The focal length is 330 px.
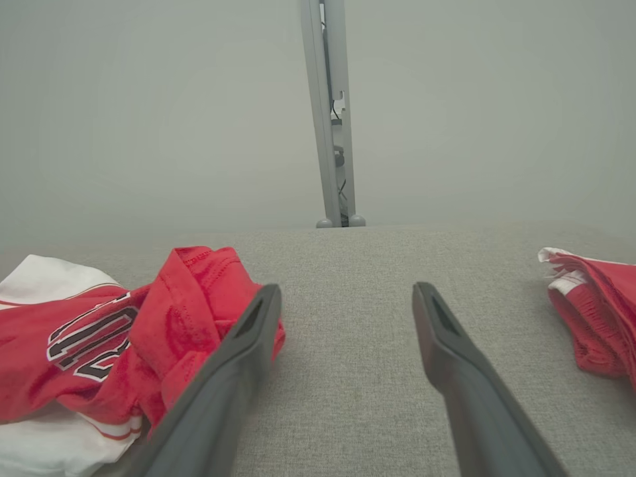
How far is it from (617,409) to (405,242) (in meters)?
0.258

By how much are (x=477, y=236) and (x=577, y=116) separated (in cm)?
44.2

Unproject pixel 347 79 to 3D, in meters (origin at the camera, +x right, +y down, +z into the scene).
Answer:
(0.057, -0.300, 0.642)

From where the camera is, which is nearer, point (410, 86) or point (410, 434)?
point (410, 434)

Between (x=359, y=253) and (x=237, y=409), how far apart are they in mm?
327

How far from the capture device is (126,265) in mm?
426

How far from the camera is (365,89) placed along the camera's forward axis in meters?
0.646

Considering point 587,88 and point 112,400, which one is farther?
point 587,88

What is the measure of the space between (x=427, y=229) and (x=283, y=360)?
0.273m

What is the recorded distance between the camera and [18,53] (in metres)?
0.663

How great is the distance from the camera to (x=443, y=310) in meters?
0.088

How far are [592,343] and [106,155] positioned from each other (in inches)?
34.68

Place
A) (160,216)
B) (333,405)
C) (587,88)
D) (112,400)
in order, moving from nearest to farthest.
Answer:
(112,400) → (333,405) → (587,88) → (160,216)

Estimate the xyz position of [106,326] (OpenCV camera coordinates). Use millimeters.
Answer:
(-145, 61, 230)

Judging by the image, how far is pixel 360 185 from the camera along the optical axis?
745 millimetres

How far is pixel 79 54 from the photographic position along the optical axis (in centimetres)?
65.8

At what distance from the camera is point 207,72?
2.148 ft

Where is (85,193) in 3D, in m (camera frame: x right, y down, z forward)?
(-0.535, -0.102, 0.798)

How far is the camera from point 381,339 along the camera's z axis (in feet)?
0.854

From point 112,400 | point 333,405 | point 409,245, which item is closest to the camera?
point 112,400

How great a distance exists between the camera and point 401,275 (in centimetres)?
33.8

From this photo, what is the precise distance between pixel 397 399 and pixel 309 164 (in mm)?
582

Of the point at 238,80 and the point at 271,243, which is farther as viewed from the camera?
the point at 238,80
